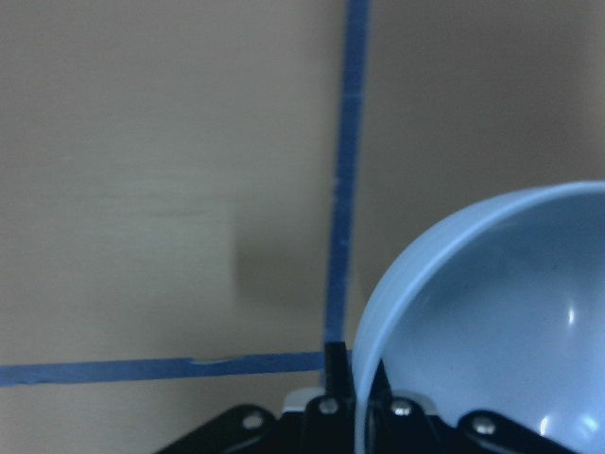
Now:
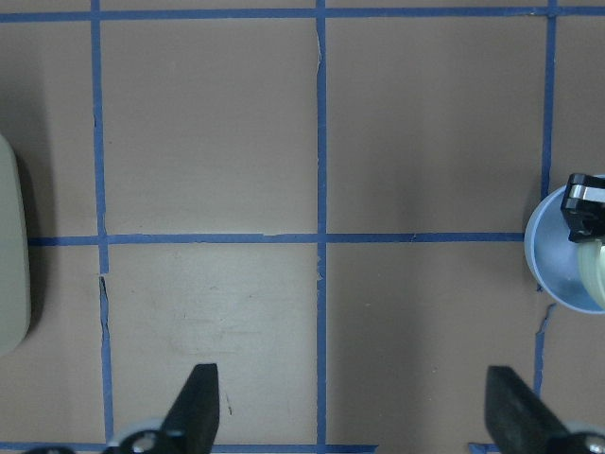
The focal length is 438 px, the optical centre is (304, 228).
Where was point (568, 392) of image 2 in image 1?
out of view
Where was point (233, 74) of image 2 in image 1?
out of view
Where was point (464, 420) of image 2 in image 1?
out of view
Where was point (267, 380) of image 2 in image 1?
out of view
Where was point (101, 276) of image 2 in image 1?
out of view
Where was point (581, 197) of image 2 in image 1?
moved
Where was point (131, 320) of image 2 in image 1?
out of view
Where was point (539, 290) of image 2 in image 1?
out of view
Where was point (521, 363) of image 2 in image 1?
out of view
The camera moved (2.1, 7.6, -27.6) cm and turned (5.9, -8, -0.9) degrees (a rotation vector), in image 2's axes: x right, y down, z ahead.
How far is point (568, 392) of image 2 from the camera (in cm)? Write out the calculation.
In image 1: out of view, so can't triangulate
Depth ≈ 48.9 cm
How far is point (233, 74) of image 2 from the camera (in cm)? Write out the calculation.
In image 1: out of view, so can't triangulate
Depth ≈ 47.2 cm
